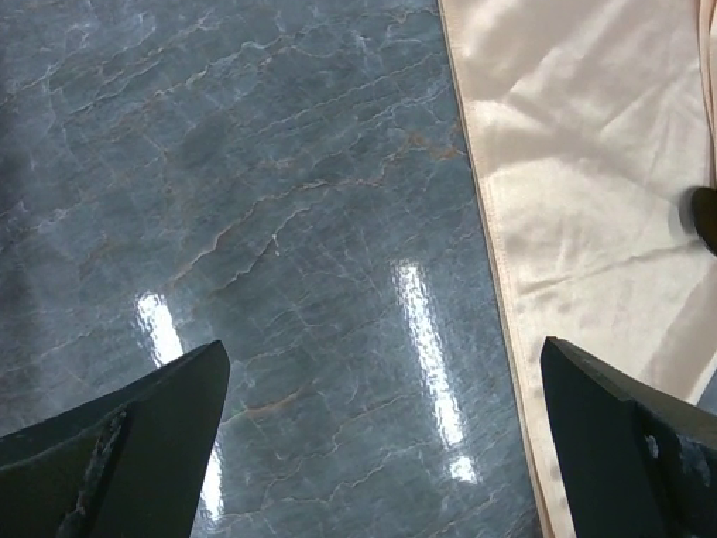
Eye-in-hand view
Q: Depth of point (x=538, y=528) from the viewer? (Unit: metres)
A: Approximately 0.355 metres.
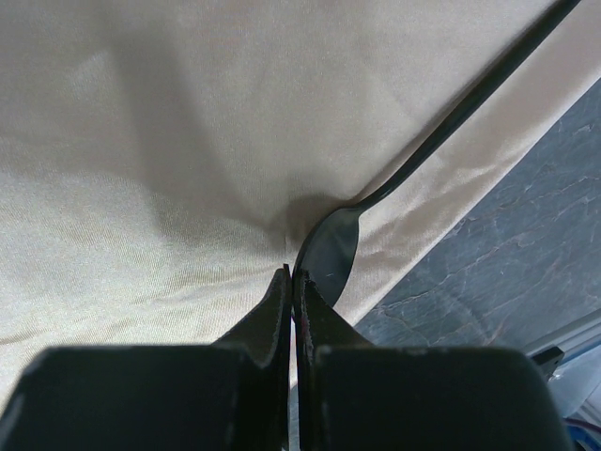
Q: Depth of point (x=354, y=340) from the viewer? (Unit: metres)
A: Approximately 0.080 metres.
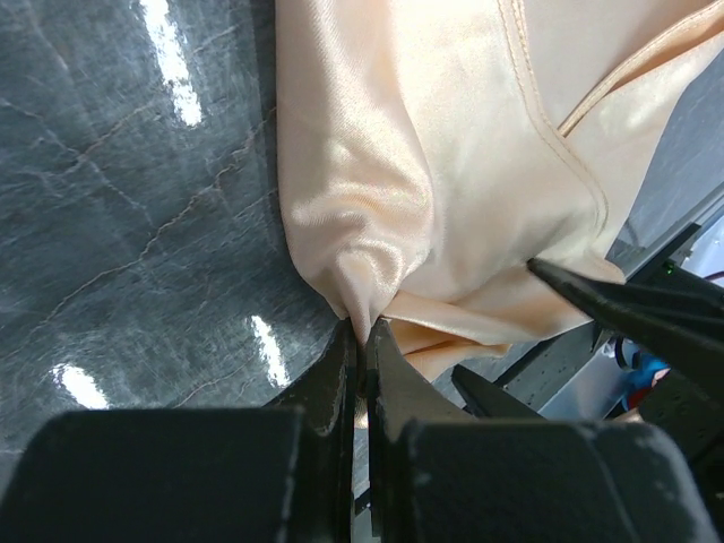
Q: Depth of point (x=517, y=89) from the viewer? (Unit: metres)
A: Approximately 0.162 metres.
